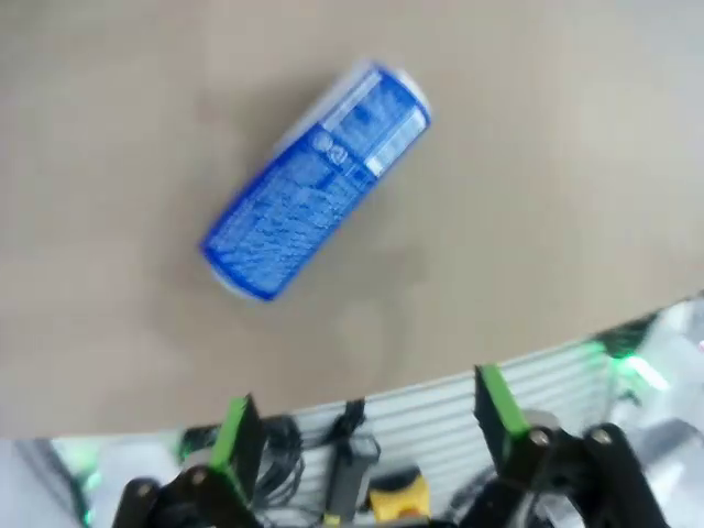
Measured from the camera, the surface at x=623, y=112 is 26.8 centimetres away.
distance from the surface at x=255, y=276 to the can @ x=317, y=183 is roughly 5.5 centimetres
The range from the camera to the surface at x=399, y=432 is 50.6 centimetres.
